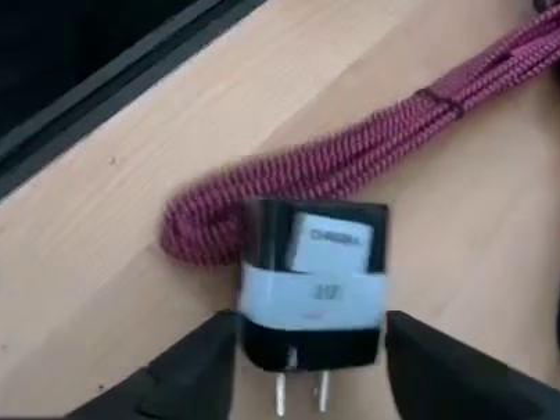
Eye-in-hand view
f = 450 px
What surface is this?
A light wooden surface
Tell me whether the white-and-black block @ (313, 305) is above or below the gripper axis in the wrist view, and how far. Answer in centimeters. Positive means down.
-0.8
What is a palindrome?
A palindrome is a word or phrase that reads the same forwards and backwards.
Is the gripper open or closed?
The gripper is open, with its fingers apart.
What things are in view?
A labeled plug adapter, a bundled braided cord, gripper fingers
